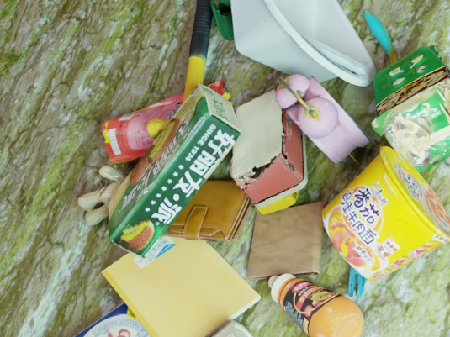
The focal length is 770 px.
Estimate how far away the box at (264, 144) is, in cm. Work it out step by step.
Edges: (269, 90), (269, 212)
True size ≈ 16.7 cm
Size in the image = 212 - 90 = 122 px
Distance from the camera = focal length · true size / size in the image = 770 · 16.7 / 122 = 105.4 cm
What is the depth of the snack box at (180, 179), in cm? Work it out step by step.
Edges: (227, 99), (112, 242)
True size ≈ 26.0 cm
Size in the image = √((227 - 112)² + (242 - 99)²) = 184 px
Distance from the camera = focal length · true size / size in the image = 770 · 26.0 / 184 = 108.8 cm
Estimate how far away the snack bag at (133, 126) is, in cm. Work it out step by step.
Edges: (102, 136), (224, 91)
True size ≈ 20.6 cm
Size in the image = √((224 - 102)² + (136 - 91)²) = 130 px
Distance from the camera = focal length · true size / size in the image = 770 · 20.6 / 130 = 122.0 cm
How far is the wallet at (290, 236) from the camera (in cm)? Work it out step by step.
Edges: (250, 241), (323, 241)
True size ≈ 9.7 cm
Size in the image = 323 - 250 = 73 px
Distance from the camera = focal length · true size / size in the image = 770 · 9.7 / 73 = 102.3 cm
